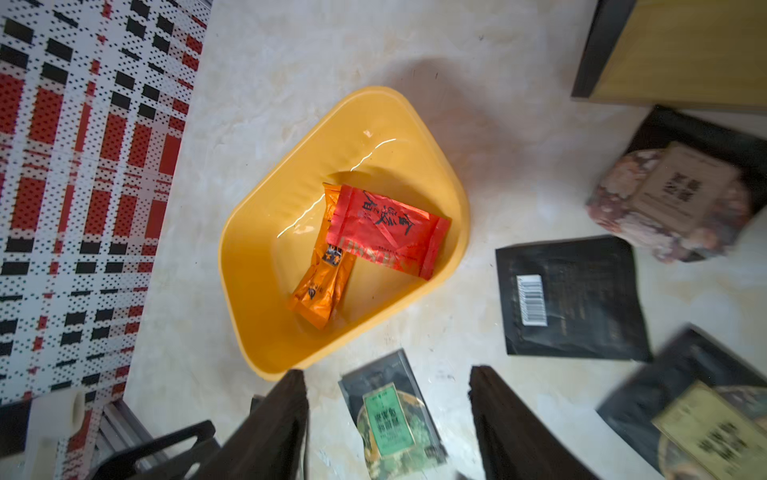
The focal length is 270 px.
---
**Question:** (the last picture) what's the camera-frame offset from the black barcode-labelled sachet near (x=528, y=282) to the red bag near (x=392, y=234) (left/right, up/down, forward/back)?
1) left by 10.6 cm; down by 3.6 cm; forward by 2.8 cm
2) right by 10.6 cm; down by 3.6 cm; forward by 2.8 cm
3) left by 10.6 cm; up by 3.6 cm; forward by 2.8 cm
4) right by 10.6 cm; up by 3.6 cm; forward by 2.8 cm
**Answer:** 3

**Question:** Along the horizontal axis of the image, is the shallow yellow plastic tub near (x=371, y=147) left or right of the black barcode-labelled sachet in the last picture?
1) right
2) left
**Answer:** 2

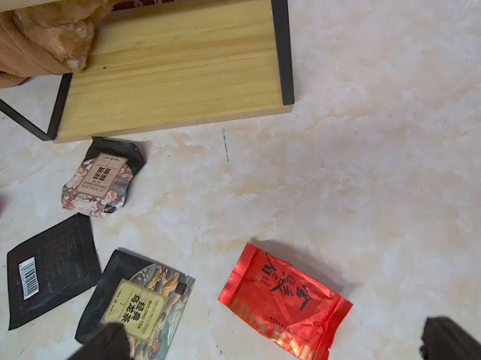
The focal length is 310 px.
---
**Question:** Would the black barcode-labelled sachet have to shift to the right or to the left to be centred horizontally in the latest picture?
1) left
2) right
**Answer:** 2

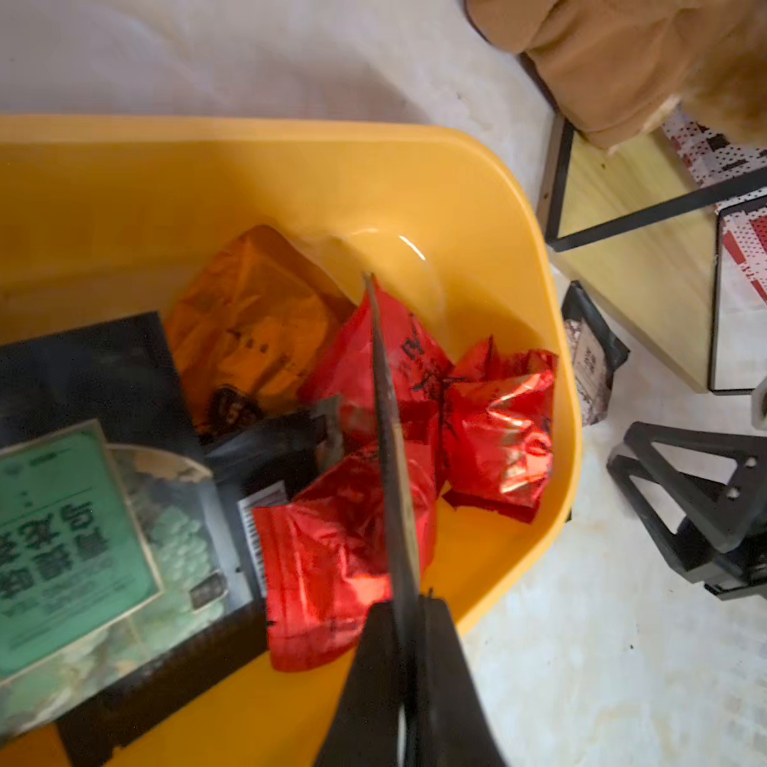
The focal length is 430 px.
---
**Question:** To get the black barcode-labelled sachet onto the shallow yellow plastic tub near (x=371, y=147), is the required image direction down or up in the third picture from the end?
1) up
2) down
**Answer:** 1

